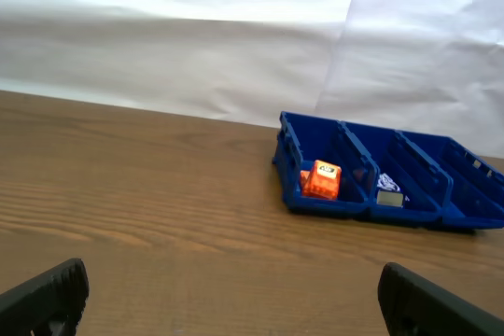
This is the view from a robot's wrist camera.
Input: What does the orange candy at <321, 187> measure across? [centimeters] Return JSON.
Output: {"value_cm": 4.0}
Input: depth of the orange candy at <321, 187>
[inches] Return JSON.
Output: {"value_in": 15.2}
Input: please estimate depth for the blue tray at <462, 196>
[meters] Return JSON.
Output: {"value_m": 0.457}
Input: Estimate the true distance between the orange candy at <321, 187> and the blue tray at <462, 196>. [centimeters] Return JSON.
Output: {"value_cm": 25.1}
